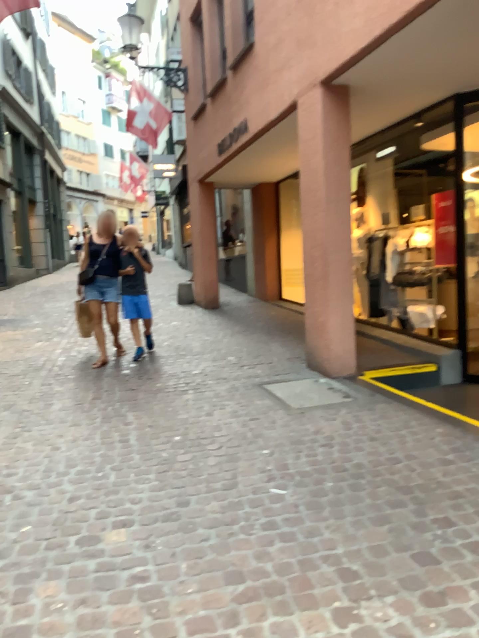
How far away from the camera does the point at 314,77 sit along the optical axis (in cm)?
455

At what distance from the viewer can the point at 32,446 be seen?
347 cm

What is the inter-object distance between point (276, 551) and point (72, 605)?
0.83 metres

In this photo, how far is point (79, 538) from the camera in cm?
237

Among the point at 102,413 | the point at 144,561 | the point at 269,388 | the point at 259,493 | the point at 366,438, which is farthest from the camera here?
the point at 269,388

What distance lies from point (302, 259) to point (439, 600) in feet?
11.3

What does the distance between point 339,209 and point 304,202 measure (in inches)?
12.7

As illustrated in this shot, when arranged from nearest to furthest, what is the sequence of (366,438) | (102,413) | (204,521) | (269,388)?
(204,521), (366,438), (102,413), (269,388)

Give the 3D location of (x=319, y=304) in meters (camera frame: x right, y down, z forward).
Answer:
(0.75, -0.07, 4.89)

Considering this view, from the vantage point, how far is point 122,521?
2504mm

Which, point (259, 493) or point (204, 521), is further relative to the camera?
point (259, 493)

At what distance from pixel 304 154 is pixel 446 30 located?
1578mm

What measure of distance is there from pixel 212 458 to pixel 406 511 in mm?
1176

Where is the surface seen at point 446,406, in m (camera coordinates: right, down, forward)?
(1.82, 0.82, 4.58)

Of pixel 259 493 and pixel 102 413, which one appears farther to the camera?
pixel 102 413

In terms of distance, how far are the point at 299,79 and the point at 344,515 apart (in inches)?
156

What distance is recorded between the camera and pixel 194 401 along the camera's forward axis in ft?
14.0

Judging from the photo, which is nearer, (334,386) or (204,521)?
(204,521)

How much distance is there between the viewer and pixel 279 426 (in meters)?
3.66

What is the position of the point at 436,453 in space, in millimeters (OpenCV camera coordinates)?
(1161, 831, 3074)

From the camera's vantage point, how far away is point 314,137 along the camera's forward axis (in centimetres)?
473

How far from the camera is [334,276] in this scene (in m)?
4.79

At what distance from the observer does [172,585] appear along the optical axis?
6.64 ft
